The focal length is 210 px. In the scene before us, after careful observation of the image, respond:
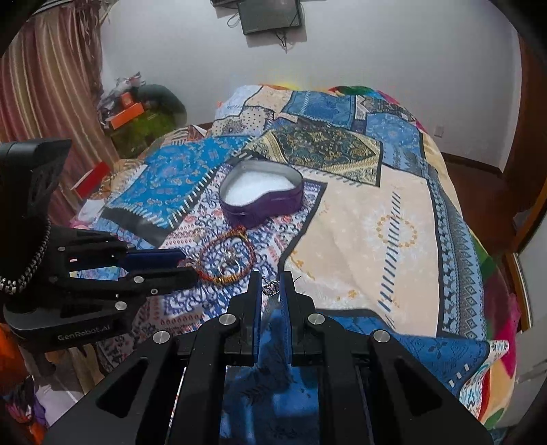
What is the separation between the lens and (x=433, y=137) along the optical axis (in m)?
1.162

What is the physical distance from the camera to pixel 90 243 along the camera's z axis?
120mm

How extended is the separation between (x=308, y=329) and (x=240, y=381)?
74mm

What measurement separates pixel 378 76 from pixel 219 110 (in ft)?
3.710

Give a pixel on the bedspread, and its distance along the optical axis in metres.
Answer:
(376, 219), 0.232 metres

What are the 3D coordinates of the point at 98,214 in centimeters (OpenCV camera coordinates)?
(-67.8, -5.0, 65.4)

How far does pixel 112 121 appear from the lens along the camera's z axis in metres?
1.120

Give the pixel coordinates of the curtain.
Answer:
[51, 103]

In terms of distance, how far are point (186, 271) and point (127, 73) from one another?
2.317 metres

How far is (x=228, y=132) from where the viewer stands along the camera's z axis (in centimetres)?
64.4

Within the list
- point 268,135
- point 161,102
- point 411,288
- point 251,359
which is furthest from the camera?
point 161,102

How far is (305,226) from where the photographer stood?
0.725 ft

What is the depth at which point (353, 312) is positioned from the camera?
0.128 meters

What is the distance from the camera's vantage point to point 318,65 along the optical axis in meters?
1.084

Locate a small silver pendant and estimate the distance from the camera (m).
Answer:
(271, 288), 0.171 m

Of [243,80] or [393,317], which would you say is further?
[243,80]

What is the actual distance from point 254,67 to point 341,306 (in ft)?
5.228

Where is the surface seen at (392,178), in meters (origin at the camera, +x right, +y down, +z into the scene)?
(0.199, -0.075, 0.286)

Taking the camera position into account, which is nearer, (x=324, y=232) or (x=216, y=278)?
(x=216, y=278)

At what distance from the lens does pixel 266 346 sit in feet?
0.424
